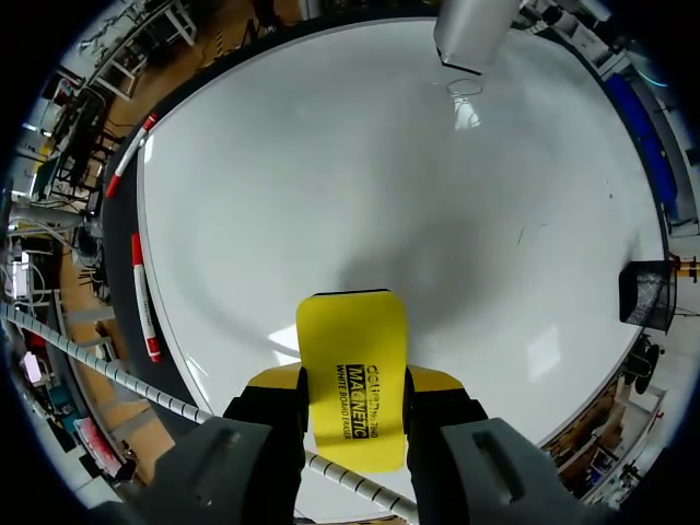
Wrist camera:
how far the point at (384, 143) from the yellow eraser at (352, 377)
Answer in mm.

164 mm

how far the point at (364, 326) from the point at (357, 455)
Answer in mm.

70 mm

how far the point at (301, 235) from the point at (501, 363)
Answer in mm.

196 mm

how far the point at (216, 388) from the point at (304, 131)
Answer in mm.

244 mm

